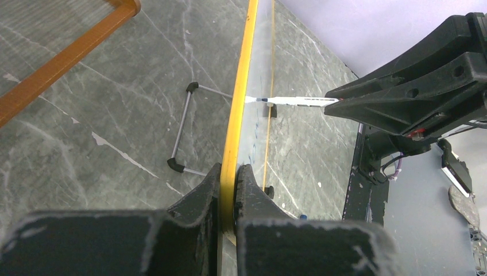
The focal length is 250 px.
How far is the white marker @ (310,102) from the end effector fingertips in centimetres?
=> 14.0 cm.
